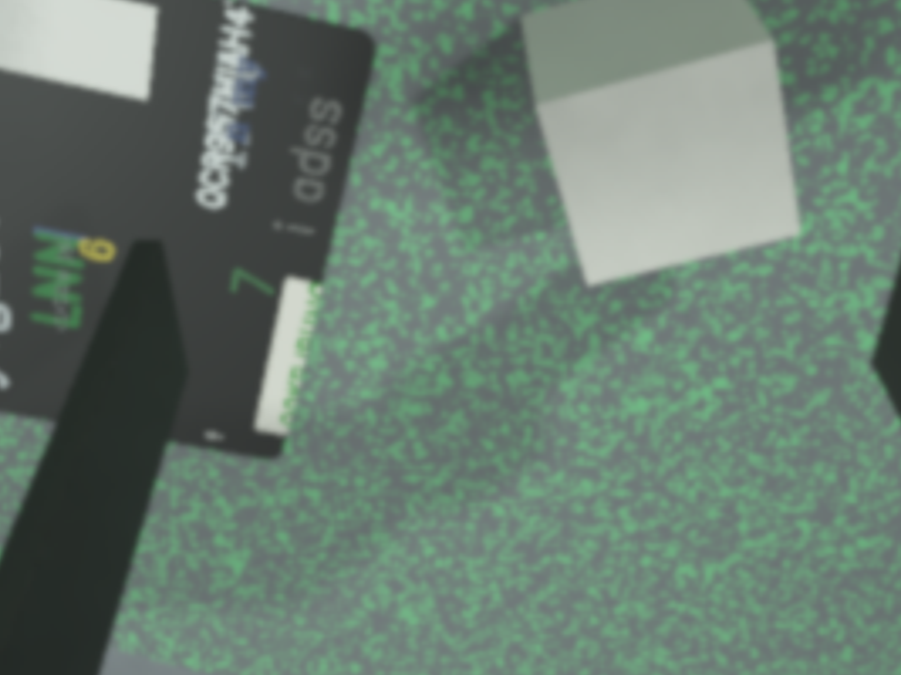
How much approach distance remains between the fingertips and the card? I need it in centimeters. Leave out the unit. 3.6
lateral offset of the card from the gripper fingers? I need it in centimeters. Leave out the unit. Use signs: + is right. -5.1
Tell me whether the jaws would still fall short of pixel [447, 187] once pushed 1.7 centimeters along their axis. Yes.
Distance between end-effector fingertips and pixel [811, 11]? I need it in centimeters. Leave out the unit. 5.8
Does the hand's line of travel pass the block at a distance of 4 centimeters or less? Yes.
